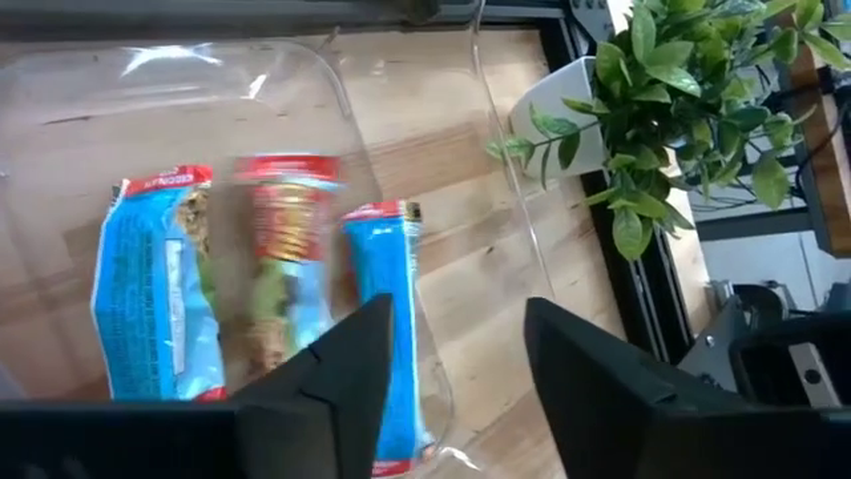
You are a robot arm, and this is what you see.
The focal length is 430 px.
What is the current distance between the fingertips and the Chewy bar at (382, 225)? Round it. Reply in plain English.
The gap between the jaw tips and the Chewy bar at (382, 225) is about 0.11 meters.
